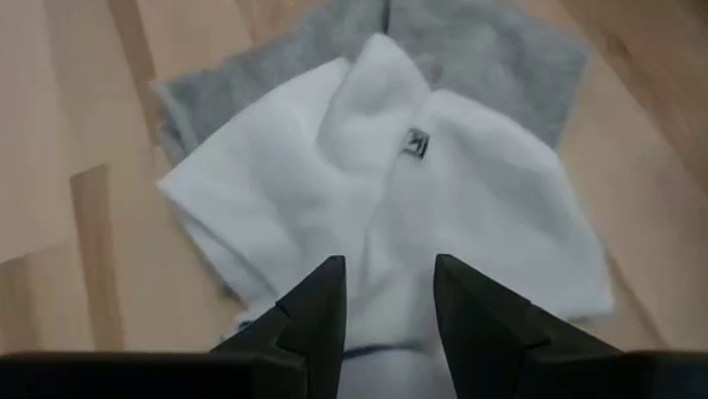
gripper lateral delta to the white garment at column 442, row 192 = 1.9 cm right
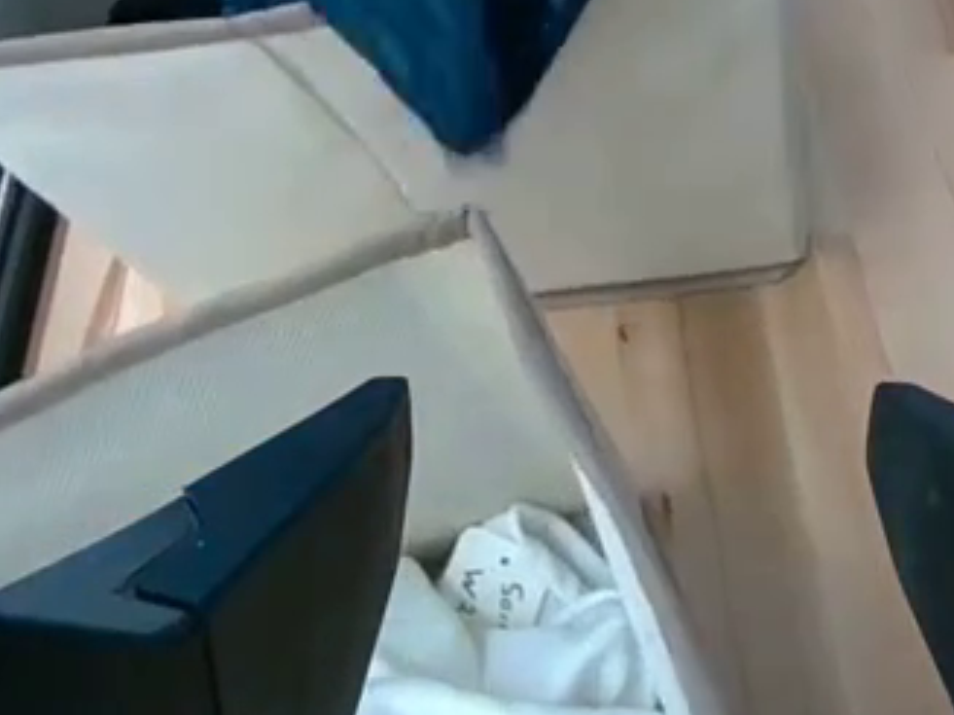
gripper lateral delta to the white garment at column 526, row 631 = 2.1 cm left
